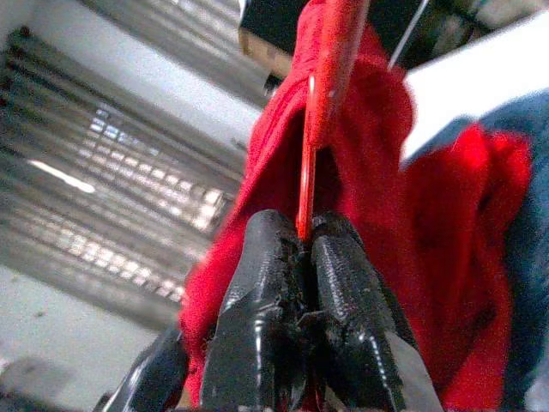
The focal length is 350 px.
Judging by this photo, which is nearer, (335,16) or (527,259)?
(335,16)

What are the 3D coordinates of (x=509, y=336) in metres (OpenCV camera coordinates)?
(0.123, 0.070, 0.182)

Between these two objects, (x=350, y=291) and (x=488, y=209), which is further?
(x=488, y=209)

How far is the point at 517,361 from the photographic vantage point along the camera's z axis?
0.175 m

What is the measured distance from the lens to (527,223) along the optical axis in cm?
20.2

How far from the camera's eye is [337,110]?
3.26 inches

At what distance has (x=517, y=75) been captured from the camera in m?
0.348

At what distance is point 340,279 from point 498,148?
0.771 ft

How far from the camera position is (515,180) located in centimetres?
22.1

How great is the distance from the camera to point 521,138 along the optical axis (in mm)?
236

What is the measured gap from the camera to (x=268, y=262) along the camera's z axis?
0.066 m

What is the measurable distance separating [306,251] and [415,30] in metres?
0.895

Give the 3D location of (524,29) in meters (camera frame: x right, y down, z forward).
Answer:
(0.270, -0.188, 0.375)

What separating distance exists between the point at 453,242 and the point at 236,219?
15.5 cm

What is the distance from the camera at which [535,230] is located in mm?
196

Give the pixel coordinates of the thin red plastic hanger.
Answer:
[322, 103]

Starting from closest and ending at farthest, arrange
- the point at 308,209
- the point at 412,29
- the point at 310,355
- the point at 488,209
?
the point at 310,355 < the point at 308,209 < the point at 488,209 < the point at 412,29
